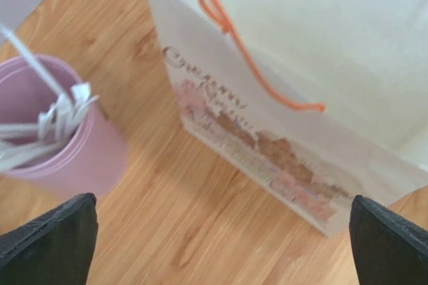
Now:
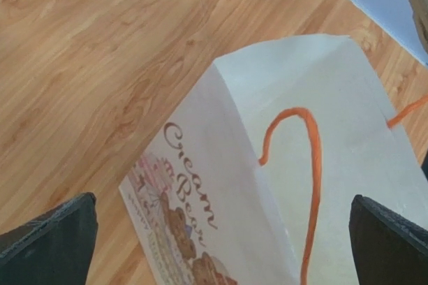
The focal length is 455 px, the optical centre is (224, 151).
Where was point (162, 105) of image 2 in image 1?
hidden
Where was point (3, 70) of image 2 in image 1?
[138, 122]
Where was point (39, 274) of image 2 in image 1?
on the gripper
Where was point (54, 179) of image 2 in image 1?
[187, 219]
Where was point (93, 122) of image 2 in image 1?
[218, 161]
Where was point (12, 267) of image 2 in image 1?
on the gripper
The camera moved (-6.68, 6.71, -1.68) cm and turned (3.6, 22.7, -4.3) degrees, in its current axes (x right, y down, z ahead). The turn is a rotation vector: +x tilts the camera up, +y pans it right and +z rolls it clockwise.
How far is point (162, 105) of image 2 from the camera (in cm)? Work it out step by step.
Match in image 1: hidden, so can't triangulate
Estimated depth ~ 53.8 cm
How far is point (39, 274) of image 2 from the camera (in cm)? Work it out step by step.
Match in image 1: it moves with the camera, so can't triangulate
Estimated depth ~ 10.3 cm
